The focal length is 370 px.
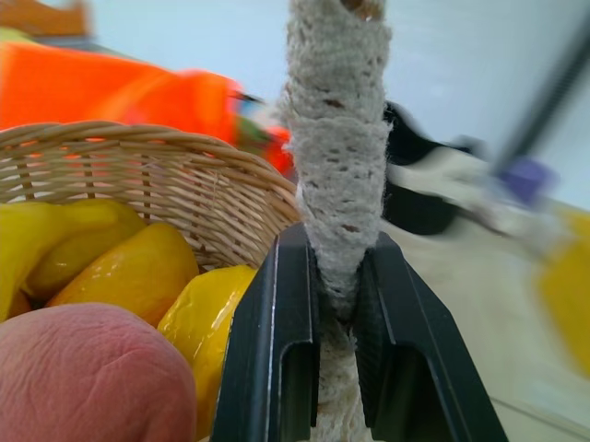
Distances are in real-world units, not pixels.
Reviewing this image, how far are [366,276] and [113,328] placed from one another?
0.276ft

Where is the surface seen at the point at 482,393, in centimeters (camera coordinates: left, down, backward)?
(-3.0, 2.7, -5.5)

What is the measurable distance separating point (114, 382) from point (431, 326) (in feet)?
0.271

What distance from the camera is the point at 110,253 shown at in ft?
0.626

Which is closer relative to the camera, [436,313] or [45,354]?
[436,313]

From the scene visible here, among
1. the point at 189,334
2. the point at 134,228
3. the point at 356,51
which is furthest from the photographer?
the point at 134,228

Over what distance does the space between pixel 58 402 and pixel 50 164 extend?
15.3 cm

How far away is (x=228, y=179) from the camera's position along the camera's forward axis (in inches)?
8.94

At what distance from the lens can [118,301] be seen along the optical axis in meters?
0.172

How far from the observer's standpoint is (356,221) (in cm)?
6.7

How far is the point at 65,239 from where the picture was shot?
0.188 metres

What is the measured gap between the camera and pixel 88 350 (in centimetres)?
10.1

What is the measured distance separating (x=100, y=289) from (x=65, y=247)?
0.118 ft

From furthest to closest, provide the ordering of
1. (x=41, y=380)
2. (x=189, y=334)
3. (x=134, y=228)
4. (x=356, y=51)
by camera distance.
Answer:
(x=134, y=228) > (x=189, y=334) > (x=41, y=380) > (x=356, y=51)

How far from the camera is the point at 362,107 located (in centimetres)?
6.3

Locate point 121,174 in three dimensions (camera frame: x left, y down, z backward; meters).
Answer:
(0.101, -0.028, -0.217)

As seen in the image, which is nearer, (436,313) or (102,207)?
(436,313)

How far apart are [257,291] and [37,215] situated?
0.167 metres

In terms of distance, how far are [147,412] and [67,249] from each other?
0.413 feet

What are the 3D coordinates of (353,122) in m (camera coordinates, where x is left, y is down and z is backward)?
(-0.011, -0.017, -0.062)

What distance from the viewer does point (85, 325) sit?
4.28 inches

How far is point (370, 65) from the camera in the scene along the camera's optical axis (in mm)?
61

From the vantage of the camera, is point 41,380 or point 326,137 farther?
point 41,380
